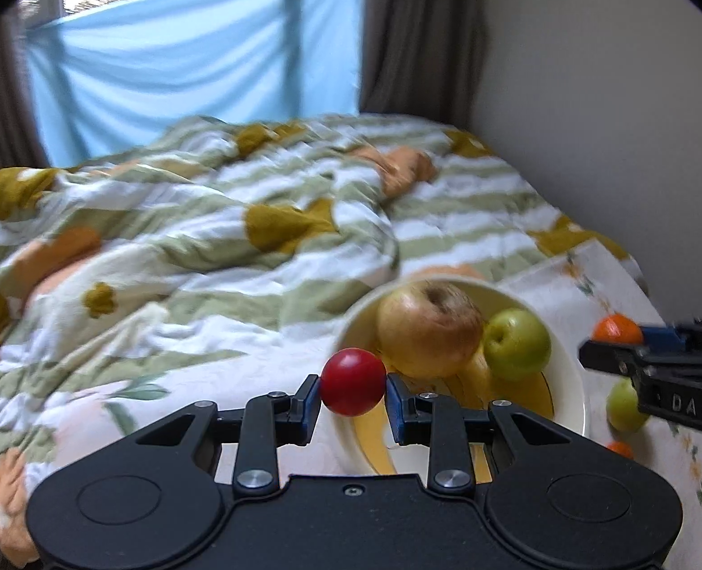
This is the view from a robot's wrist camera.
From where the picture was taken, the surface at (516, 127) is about 972 millimeters away.
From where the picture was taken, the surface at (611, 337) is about 146 millimeters away.
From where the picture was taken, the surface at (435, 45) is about 1016 millimeters away.
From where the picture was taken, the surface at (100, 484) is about 45 millimeters away.
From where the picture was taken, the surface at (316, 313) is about 453 millimeters away.
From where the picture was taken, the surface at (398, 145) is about 911 millimeters away.
